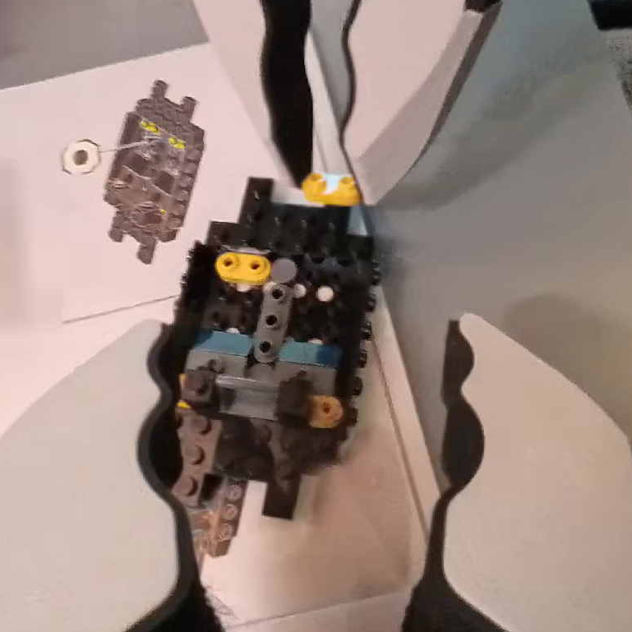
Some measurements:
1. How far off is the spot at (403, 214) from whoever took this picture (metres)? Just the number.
0.206
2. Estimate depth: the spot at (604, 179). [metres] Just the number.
0.204
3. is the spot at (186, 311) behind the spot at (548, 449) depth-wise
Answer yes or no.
Yes.
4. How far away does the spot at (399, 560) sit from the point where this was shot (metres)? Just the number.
0.161
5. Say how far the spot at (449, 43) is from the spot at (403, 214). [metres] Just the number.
0.080
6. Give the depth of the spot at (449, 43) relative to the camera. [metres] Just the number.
0.129
